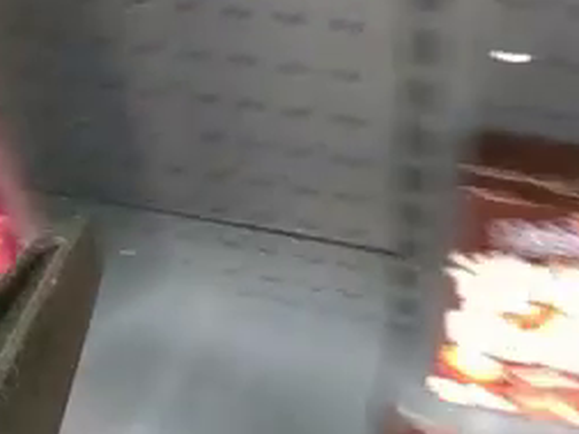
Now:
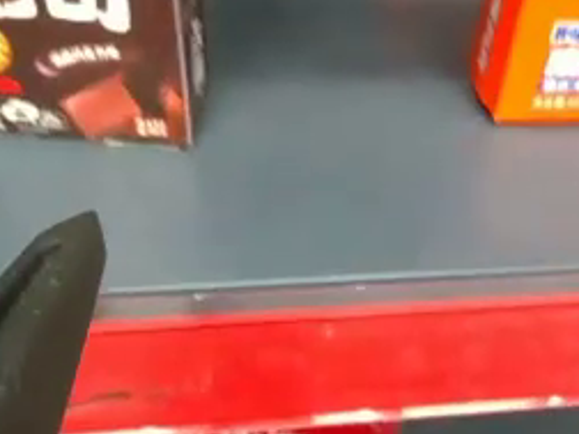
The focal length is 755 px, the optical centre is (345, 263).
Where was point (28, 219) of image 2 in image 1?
out of view
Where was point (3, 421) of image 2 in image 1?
on the gripper
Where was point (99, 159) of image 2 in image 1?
out of view
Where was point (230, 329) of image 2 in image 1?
out of view
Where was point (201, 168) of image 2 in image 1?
out of view
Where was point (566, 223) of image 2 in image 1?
out of view
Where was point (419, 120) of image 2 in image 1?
out of view
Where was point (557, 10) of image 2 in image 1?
out of view
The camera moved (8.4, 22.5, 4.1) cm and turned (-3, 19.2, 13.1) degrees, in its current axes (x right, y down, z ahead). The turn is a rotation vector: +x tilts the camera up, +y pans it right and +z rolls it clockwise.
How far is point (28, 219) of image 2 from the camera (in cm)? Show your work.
Match in image 1: out of view, so can't triangulate
Depth ≈ 24.6 cm
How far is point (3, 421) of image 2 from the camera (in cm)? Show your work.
Match in image 1: it moves with the camera, so can't triangulate
Depth ≈ 8.7 cm
